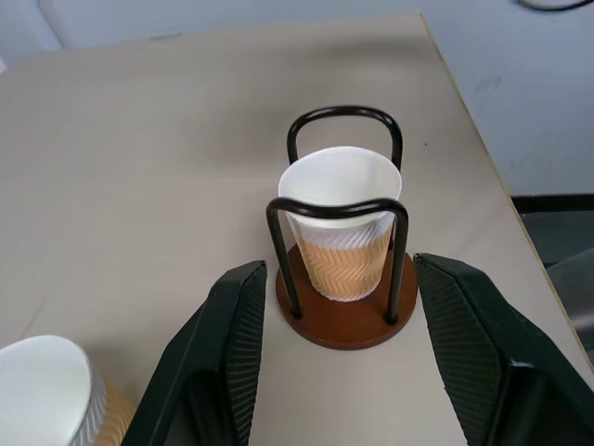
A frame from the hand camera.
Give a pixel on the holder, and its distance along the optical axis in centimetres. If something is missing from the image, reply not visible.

(345, 320), 24.9 cm

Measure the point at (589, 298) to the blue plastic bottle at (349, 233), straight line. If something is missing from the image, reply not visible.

not visible

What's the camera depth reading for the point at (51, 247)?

33.2 cm

